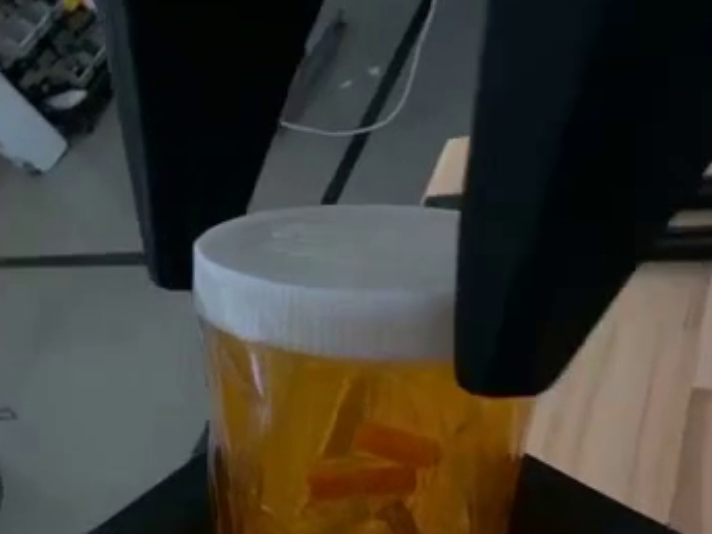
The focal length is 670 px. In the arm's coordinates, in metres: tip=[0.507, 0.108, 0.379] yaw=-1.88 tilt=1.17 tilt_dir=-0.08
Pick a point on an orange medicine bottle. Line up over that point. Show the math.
Orange medicine bottle: at (357, 528)
Going straight down, the gripper lands at: (370, 484)
Error right in the picture: about 0.007 m
Error up in the picture: about -0.022 m
Picture right, in the arm's axes = (cos(yaw), sin(yaw)) = (cos(-1.88), sin(-1.88)) = (-0.304, -0.953)
Picture up, in the arm's axes = (-sin(yaw), cos(yaw)) = (0.953, -0.304)
Move = error right * picture right + error up * picture up = 0.007 * (-0.304, -0.953) + (-0.022) * (0.953, -0.304) = (-0.023, 0.000) m
New position = tip + move = (0.507, 0.108) + (-0.023, 0.000) = (0.484, 0.108) m
Distance to move = sqrt((-0.023)^2 + 0.000^2) = 0.023 m
Lined up already (within 0.02 m)? 0.023 >= 0.02, so no
